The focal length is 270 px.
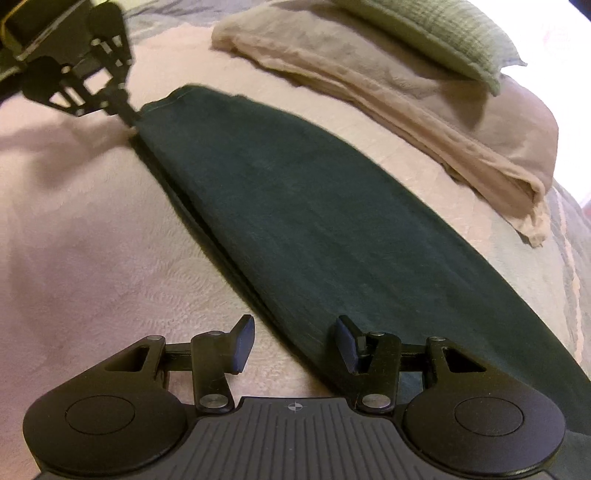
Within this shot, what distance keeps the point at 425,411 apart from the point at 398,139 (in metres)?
0.41

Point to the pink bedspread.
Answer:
(92,240)

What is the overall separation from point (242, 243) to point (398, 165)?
0.25 metres

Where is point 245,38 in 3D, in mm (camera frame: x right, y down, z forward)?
(-83, -419, 398)

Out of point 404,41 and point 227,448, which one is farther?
point 404,41

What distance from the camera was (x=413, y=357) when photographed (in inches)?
3.28

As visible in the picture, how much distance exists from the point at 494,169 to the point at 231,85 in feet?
1.37

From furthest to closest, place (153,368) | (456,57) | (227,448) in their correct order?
(456,57)
(153,368)
(227,448)

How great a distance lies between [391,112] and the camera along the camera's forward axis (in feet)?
1.21

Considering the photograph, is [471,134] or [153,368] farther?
[471,134]

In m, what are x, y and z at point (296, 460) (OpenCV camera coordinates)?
(0.001, 0.039, 0.042)

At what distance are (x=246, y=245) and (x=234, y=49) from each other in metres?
0.50

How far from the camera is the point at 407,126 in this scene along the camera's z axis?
0.37 meters

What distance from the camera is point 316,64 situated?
377 mm

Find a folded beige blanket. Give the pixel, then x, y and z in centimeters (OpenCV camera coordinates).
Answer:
(424, 110), at (20.6, -22.4, 33.9)

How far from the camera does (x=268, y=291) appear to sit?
16.3 cm

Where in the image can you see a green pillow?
(443, 33)

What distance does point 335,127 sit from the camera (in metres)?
0.34

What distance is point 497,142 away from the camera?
30.0cm

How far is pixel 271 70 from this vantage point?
1.367 ft
